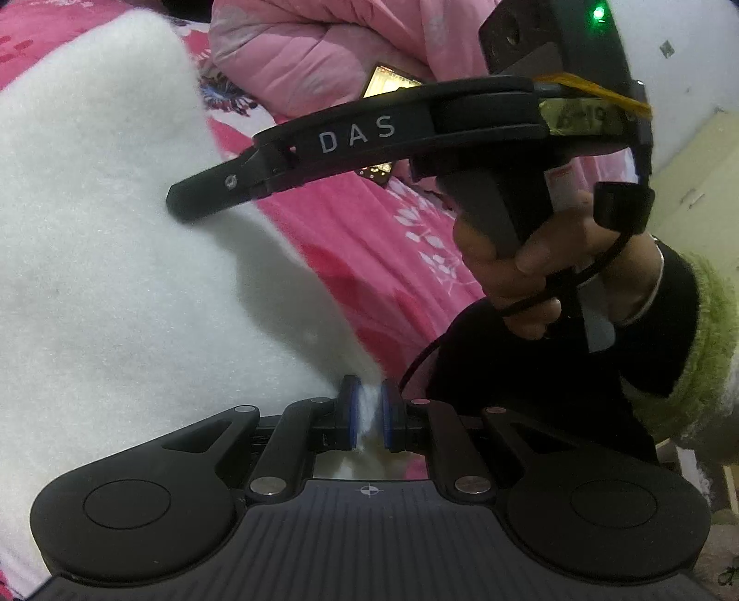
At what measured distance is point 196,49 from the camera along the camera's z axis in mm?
411

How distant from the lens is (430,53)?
350 millimetres

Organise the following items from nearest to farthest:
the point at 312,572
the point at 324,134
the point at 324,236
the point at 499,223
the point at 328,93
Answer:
the point at 312,572, the point at 324,134, the point at 499,223, the point at 324,236, the point at 328,93

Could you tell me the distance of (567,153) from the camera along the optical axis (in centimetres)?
11.1

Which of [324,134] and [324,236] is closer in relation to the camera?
[324,134]

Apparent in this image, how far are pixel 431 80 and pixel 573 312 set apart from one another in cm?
38.9

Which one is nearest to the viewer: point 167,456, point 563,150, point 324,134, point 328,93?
point 167,456

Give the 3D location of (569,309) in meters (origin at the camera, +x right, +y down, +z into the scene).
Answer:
(0.098, 0.002, 0.152)

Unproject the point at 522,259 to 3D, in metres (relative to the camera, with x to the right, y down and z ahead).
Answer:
(0.065, -0.020, 0.141)

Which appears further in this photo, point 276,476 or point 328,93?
point 328,93

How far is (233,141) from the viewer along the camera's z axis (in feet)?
0.993

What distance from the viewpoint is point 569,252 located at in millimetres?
130

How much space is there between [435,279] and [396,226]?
0.238 ft

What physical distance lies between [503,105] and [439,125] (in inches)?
0.76

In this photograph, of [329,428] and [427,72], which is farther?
[427,72]

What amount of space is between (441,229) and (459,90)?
376mm

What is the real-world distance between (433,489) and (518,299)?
12.0 centimetres

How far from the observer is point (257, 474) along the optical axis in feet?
0.210

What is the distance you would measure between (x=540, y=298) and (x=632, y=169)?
548 millimetres

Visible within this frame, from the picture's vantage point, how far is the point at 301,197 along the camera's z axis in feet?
1.019

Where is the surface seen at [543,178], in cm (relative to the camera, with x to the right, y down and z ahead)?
(7.1, -5.3, 12.5)

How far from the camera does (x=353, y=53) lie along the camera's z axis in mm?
352

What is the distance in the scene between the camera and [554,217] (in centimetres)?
13.1
